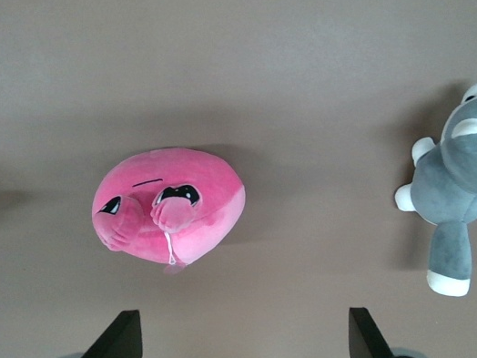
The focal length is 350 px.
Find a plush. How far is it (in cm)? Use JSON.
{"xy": [167, 205], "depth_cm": 33.5}
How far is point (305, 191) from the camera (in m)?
0.53
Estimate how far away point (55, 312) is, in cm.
58.2
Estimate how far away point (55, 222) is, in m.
0.54
